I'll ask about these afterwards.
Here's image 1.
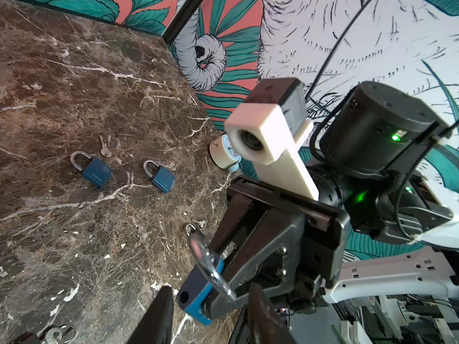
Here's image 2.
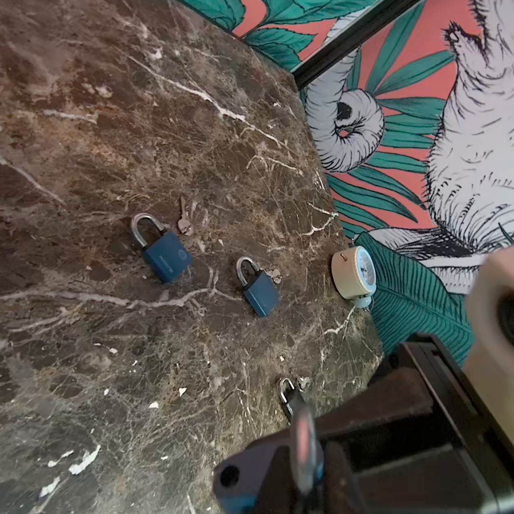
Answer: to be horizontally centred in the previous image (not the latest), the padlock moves right.
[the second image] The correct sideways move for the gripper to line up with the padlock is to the left.
